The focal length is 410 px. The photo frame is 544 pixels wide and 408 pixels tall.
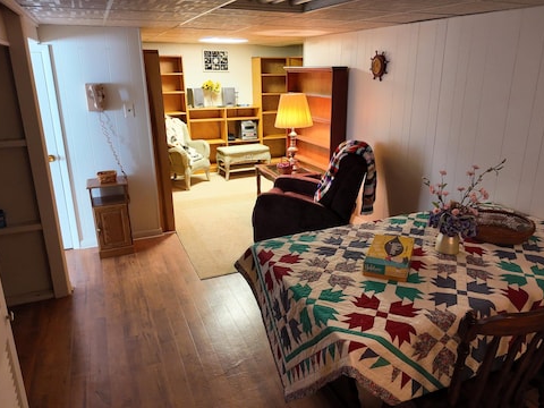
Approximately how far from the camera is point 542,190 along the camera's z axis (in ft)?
7.71

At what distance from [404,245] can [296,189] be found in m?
2.01

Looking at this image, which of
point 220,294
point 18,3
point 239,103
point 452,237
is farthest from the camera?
point 239,103

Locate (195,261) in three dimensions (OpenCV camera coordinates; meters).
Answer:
(-0.67, 0.51, 3.66)

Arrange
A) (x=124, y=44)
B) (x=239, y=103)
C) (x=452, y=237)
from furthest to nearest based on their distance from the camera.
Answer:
(x=239, y=103) → (x=124, y=44) → (x=452, y=237)

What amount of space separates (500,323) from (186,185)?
513 cm

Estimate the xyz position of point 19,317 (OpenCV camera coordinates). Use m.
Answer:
(-1.72, 0.78, 2.86)

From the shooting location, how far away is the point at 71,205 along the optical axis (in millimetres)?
3948

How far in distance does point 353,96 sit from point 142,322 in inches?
108

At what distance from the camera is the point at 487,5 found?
227cm

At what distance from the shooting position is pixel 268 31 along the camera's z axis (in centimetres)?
403

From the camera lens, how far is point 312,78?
4742 millimetres

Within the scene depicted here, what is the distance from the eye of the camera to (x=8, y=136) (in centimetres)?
279

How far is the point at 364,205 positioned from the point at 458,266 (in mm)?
1636

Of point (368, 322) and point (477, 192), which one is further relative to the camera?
point (477, 192)

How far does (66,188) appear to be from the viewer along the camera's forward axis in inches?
153

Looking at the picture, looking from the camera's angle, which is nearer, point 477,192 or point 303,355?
point 303,355

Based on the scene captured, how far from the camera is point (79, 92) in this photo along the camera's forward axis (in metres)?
3.71

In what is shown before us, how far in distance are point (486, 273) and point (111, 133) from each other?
3363mm

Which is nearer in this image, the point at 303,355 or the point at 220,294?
the point at 303,355

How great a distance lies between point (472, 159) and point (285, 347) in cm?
194

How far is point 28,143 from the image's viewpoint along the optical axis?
9.19 ft

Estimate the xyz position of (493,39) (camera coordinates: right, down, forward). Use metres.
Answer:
(1.39, -1.04, 2.55)
